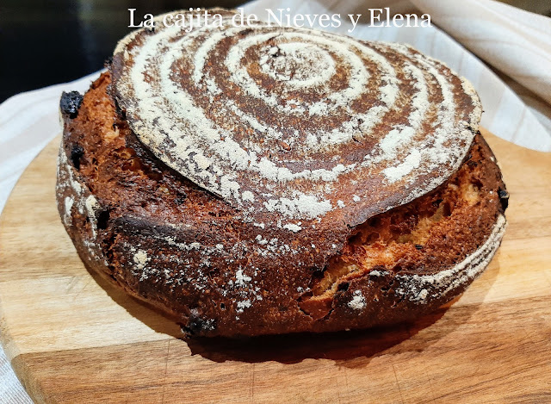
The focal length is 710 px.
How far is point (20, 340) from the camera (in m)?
0.331
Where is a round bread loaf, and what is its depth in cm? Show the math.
Pixel: (277, 179)
Edges: (60, 158), (504, 203)
Size in pixels = sqrt((504 - 60)^2 + (203 - 158)^2) = 446 px
Real size: about 21.0 cm
Depth = focal length * real size / size in pixels = 710 * 21.0 / 446 = 33.4 cm
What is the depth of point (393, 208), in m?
0.322
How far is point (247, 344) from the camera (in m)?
0.339
